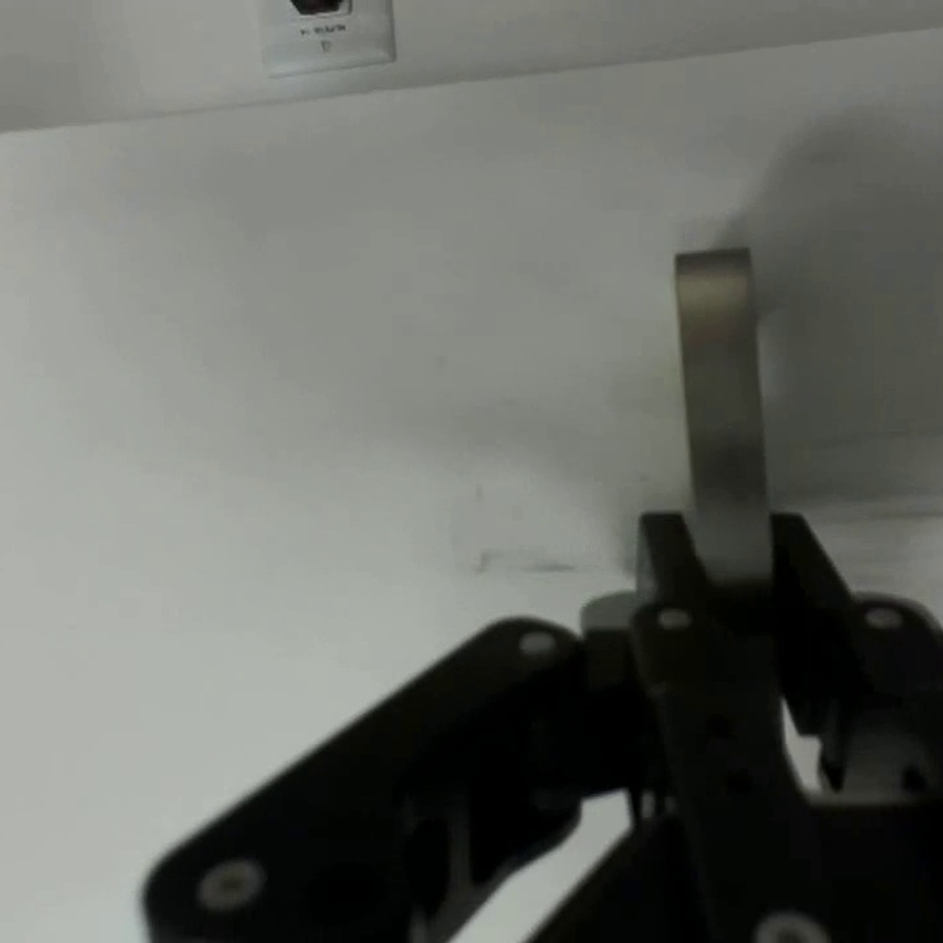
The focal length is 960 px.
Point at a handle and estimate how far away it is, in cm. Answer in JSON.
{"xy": [724, 400], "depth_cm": 14.9}
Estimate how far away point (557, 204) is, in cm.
19.1
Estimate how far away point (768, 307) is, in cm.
18.4
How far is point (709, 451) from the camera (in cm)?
14.9
